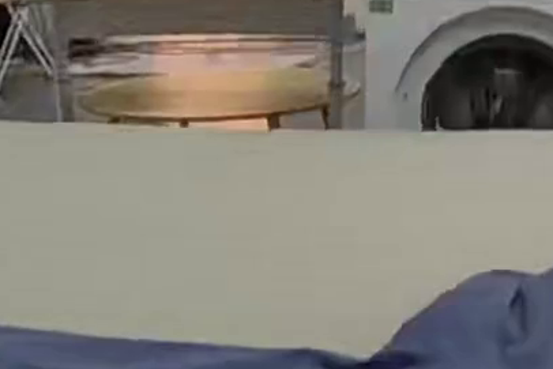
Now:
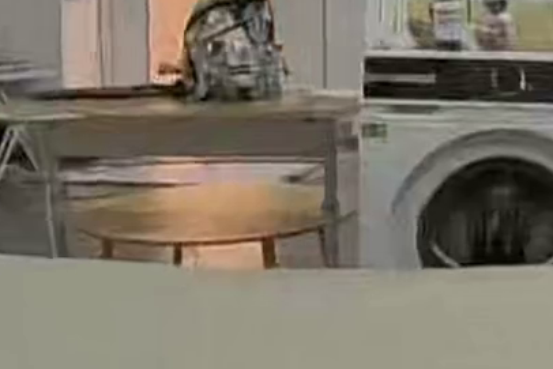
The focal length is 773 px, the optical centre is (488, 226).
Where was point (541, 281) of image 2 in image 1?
[543, 139]
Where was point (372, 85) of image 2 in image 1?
out of view
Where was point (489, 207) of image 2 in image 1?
[493, 87]
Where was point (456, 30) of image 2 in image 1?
out of view
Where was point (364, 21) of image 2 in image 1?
out of view
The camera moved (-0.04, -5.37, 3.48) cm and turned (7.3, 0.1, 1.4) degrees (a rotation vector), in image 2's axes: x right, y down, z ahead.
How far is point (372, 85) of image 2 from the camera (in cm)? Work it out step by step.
In image 1: out of view, so can't triangulate
Depth by eye ≈ 149.6 cm
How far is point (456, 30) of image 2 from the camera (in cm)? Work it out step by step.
In image 1: out of view, so can't triangulate
Depth by eye ≈ 621.9 cm
